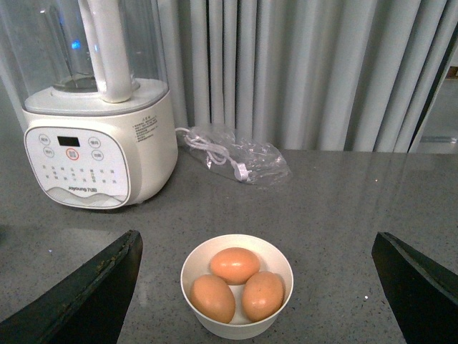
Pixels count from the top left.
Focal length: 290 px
Input: in gripper frame, up/down to the egg at pixel (262, 290)?
Options: up 172 mm | down 172 mm
Output: down 172 mm
Input: Lateral shift needed to align the end effector with the egg at pixel (262, 290)?
Options: right 25 mm | left 25 mm
Output: right 25 mm
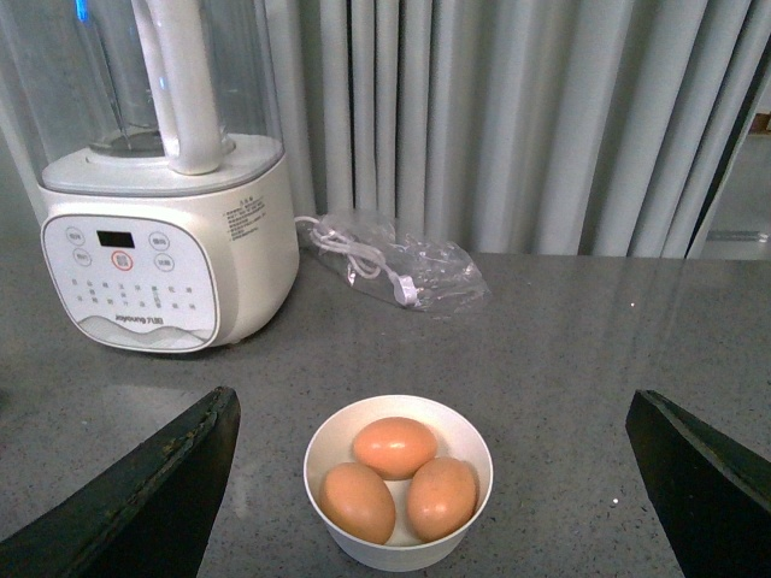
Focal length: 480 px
Input: in gripper frame, up/down to the white bowl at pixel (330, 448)?
Options: up 183 mm | down 183 mm
Output: down 183 mm
Input: Lateral shift needed to align the end effector with the white bowl?
Options: left 46 mm | right 46 mm
Output: left 46 mm
